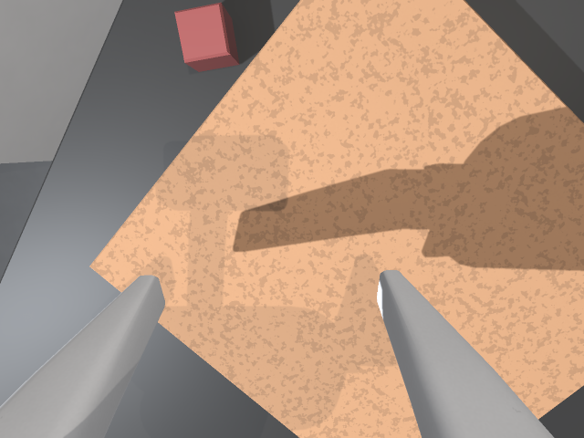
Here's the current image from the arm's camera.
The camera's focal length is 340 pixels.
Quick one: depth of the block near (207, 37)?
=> 14.4 cm
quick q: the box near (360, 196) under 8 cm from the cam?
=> no
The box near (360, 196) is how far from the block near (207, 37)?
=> 9.4 cm
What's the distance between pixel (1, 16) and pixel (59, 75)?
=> 14.8 cm
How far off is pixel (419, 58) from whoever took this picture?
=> 13.6 cm
